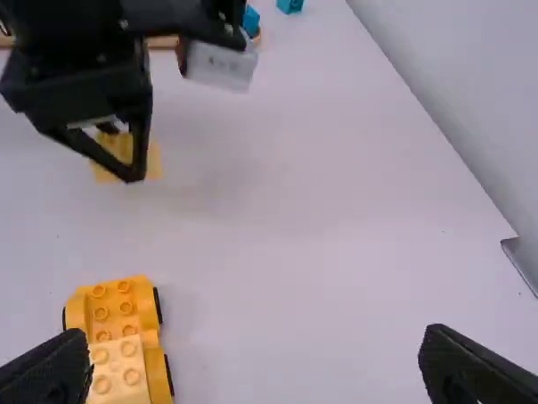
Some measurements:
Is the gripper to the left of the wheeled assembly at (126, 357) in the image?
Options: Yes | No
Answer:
No
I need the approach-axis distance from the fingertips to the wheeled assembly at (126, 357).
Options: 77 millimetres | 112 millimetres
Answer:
77 millimetres
